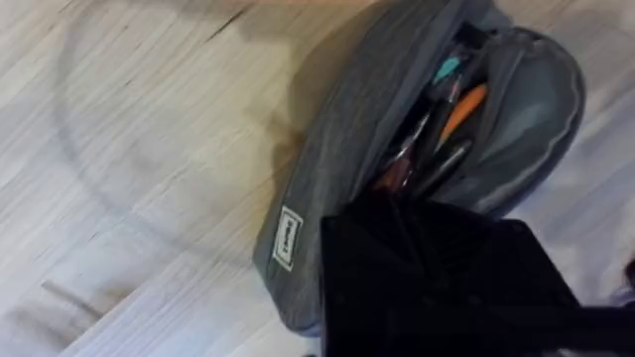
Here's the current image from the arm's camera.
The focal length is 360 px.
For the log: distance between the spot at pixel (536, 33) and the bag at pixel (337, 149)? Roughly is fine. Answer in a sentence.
The estimated distance from the bag at pixel (337, 149) to the spot at pixel (536, 33) is 132 millimeters.
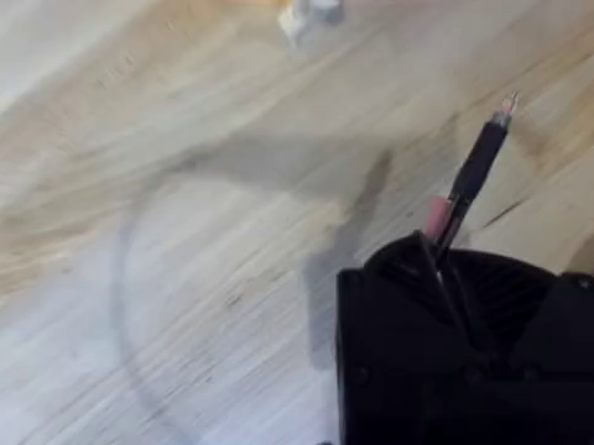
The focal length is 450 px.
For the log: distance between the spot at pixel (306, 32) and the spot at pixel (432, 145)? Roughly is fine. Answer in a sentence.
The estimated distance from the spot at pixel (432, 145) to the spot at pixel (306, 32) is 103 millimeters.
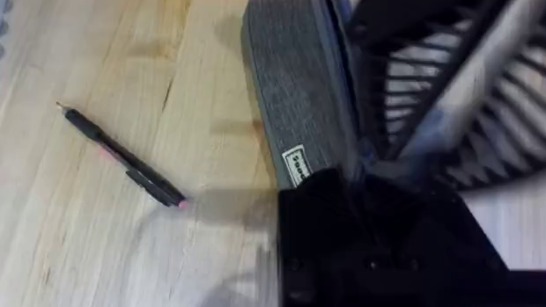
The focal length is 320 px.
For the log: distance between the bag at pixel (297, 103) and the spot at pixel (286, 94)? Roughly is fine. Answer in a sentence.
The estimated distance from the spot at pixel (286, 94) to the bag at pixel (297, 103) is 11 millimeters.
